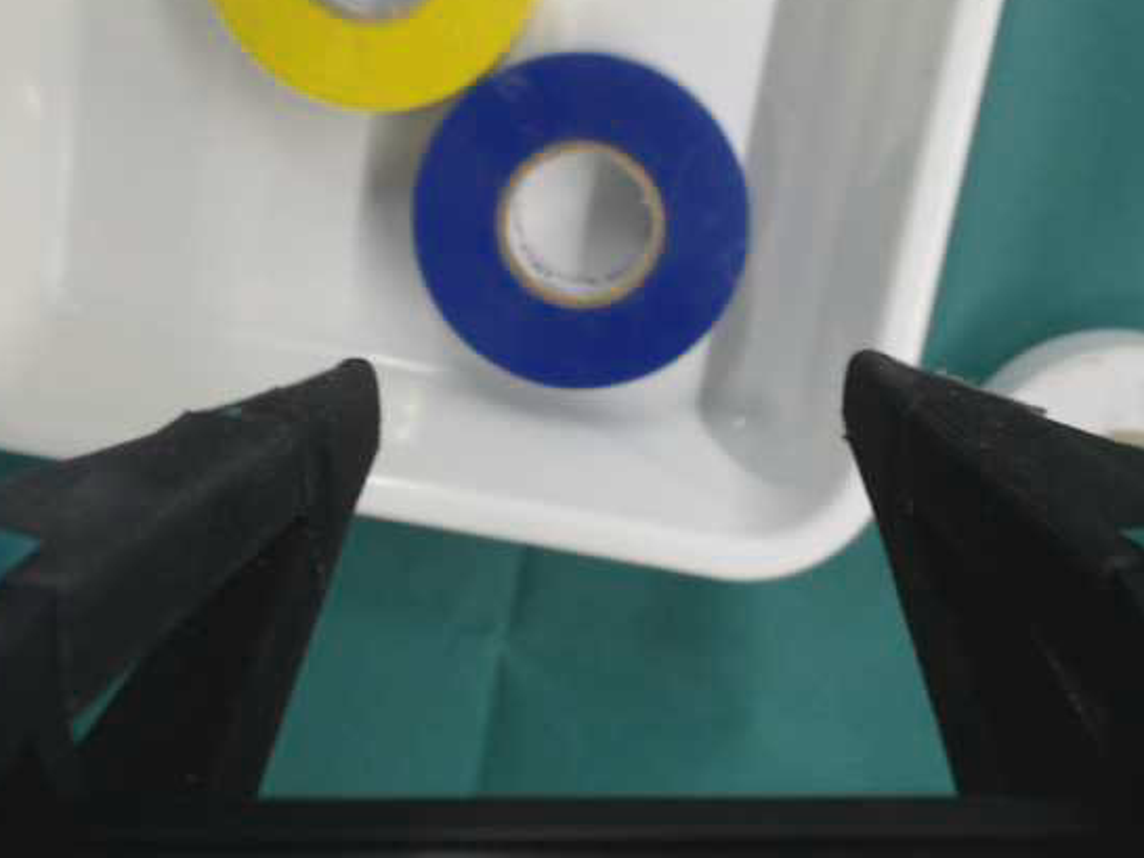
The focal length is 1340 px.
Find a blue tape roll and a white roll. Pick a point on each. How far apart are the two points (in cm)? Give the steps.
Blue tape roll: pixel (542, 103), depth ≈ 28.5 cm
White roll: pixel (1136, 387), depth ≈ 29.7 cm
Difference in the image plane ≈ 14.5 cm
Depth difference = 29.7 - 28.5 = 1.2 cm
Straight-line distance = √(difference in the image plane² + depth difference²) = √(14.5² + 1.2²) = 14.5 cm
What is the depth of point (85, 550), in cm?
10.0
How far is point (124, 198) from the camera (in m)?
0.314
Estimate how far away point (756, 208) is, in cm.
30.8
